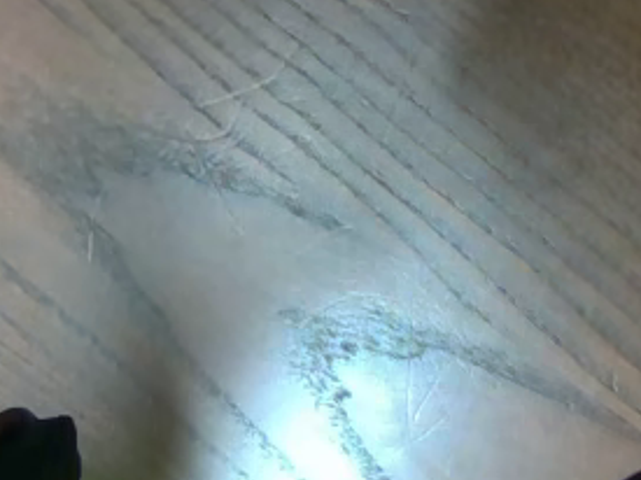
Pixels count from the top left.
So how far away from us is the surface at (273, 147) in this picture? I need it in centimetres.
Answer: I'd estimate 20 centimetres.
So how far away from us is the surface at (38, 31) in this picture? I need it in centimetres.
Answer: I'd estimate 21 centimetres.
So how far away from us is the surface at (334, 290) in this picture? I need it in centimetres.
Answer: I'd estimate 21 centimetres.
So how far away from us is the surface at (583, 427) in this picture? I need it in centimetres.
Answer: I'd estimate 21 centimetres.
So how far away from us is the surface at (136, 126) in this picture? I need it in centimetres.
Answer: I'd estimate 21 centimetres.
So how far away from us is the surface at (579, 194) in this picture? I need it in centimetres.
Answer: I'd estimate 19 centimetres.
